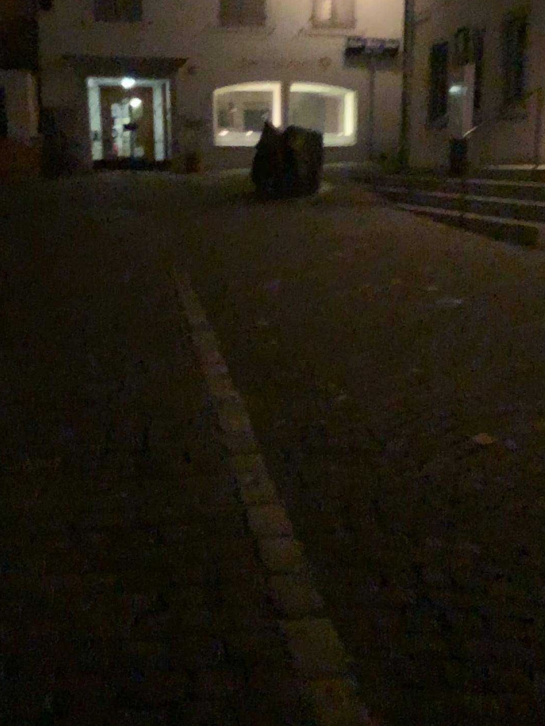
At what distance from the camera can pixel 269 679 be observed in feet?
6.53

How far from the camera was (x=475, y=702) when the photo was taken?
74.7 inches

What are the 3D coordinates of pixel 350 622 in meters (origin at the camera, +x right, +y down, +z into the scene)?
(0.21, 0.69, 2.20)

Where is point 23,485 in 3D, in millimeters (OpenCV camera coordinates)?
(-872, 427, 2899)

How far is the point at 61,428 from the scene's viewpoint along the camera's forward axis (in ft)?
11.2

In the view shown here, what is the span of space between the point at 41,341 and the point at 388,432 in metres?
2.13

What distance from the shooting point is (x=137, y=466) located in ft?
10.1

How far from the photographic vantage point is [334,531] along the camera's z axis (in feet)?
8.78

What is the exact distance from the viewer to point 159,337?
15.5 feet

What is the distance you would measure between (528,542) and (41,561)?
58.4 inches

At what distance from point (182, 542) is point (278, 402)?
1.33 meters

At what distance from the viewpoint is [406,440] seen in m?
3.38

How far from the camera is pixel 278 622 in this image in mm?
2197

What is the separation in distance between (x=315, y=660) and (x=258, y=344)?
2710 millimetres

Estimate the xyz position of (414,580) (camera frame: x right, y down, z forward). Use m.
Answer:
(0.41, 0.63, 2.40)

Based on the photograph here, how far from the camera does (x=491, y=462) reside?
125 inches

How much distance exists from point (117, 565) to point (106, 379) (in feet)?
5.58
